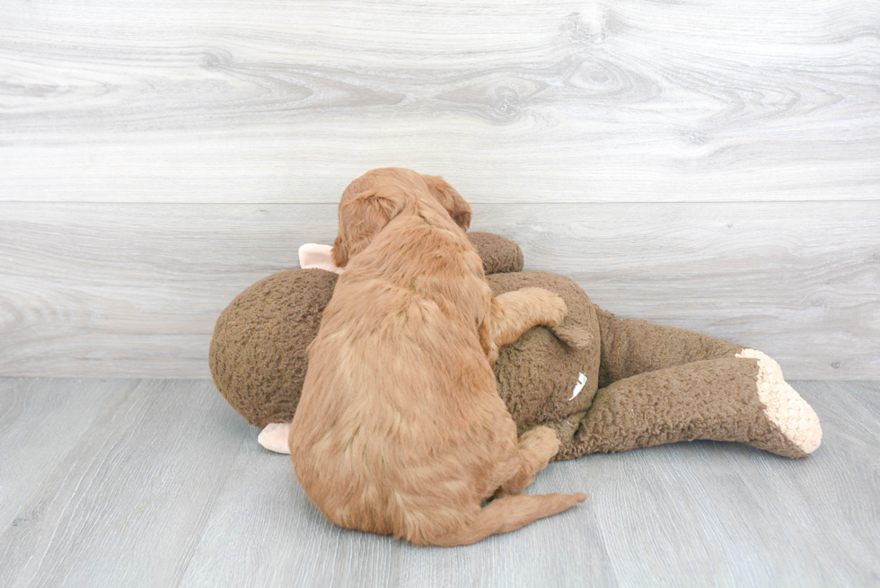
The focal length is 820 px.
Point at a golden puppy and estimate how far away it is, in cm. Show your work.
Location: (418, 375)
Opposite edges: (396, 168), (434, 542)
Apparent size = sqrt((434 - 396)**2 + (542 - 168)**2) = 376 px
Real size ~ 28.2 cm
Distance = focal length * real size / apparent size = 820 * 28.2 / 376 = 61.5 cm
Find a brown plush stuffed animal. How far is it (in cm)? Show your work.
Location: (533, 372)
Opposite edges: (215, 331), (816, 416)
Apparent size = sqrt((816 - 215)**2 + (416 - 331)**2) = 607 px
Real size ~ 53.8 cm
Distance = focal length * real size / apparent size = 820 * 53.8 / 607 = 72.7 cm
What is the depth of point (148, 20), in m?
0.791
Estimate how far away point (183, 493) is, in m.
0.695
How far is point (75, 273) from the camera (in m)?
0.866
